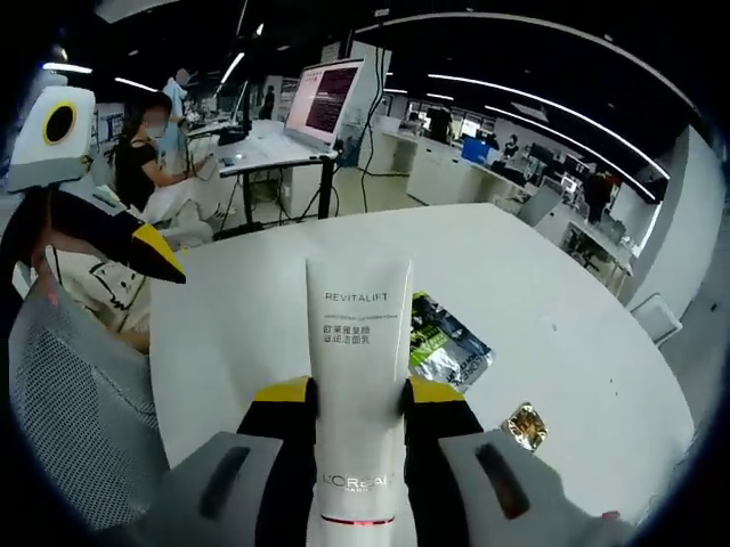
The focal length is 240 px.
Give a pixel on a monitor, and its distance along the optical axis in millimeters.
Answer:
[325, 103], 479 millimeters

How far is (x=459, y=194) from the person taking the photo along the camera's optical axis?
2348mm

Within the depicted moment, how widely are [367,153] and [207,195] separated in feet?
8.925

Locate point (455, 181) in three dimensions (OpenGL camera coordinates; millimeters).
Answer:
(1013, 999, -2325)

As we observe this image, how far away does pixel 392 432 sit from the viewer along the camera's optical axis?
0.099m

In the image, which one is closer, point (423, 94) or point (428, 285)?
point (428, 285)

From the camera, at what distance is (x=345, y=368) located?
0.109 metres

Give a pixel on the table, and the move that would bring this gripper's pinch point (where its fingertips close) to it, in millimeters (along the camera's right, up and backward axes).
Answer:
[548, 319], offset (363, -36, -244)

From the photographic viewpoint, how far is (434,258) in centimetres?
47.0

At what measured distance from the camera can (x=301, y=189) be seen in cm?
193.5

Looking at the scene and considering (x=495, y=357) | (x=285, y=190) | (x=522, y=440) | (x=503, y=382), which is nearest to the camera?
(x=522, y=440)

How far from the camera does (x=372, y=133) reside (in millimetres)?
3118

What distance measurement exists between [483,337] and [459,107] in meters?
6.242

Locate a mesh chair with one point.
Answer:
(69, 433)

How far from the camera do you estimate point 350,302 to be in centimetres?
12.4

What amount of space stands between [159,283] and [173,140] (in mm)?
1788

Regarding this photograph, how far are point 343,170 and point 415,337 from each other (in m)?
3.583

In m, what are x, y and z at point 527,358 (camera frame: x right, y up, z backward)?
(0.257, -0.130, -0.293)

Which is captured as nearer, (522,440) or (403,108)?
(522,440)

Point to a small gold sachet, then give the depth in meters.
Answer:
(525, 424), 0.204 meters

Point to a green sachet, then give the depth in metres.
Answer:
[447,348], 0.292 metres

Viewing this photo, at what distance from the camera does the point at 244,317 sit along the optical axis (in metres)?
0.283
